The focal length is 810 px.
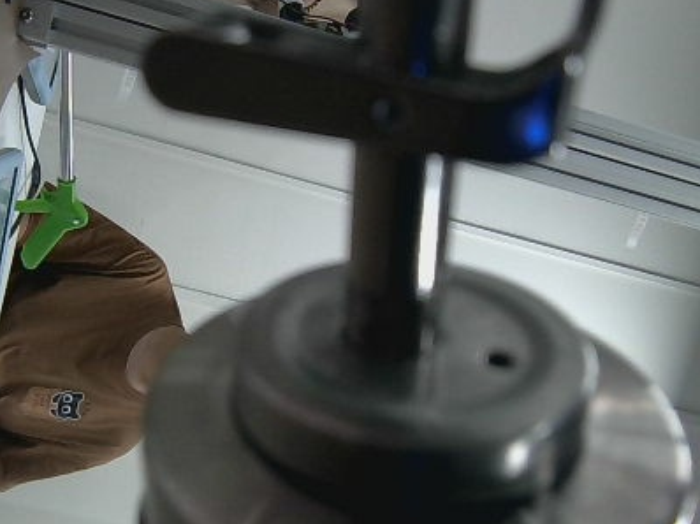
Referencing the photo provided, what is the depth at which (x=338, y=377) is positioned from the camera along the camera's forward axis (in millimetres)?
136

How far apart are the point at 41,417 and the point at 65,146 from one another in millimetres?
721

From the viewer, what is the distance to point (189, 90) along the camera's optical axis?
0.448ft

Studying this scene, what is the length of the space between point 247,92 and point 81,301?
1.46m

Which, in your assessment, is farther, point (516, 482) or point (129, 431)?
point (129, 431)

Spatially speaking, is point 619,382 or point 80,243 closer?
point 619,382

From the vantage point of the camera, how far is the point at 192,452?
0.14 meters

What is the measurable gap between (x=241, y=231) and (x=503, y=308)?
2.38 metres

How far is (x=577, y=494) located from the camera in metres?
0.14

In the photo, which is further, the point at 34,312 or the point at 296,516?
the point at 34,312

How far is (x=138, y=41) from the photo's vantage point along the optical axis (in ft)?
1.82

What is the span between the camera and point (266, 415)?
0.13m

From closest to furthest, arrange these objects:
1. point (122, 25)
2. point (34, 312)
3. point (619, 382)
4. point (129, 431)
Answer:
point (619, 382) < point (122, 25) < point (34, 312) < point (129, 431)

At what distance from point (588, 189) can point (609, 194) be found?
0.02 metres

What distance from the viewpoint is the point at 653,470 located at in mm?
142

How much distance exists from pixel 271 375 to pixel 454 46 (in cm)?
6.1

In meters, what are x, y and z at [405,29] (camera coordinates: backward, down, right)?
(-0.129, -0.036, 0.009)

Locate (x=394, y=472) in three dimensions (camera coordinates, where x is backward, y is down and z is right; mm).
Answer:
(-125, 32, 7)

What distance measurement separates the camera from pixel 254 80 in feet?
0.44

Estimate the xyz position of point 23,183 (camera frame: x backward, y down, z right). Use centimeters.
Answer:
(-108.5, -10.8, -44.7)

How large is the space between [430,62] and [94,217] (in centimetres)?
150.8

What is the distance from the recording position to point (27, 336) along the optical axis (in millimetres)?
1472

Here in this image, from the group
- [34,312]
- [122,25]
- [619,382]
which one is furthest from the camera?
[34,312]
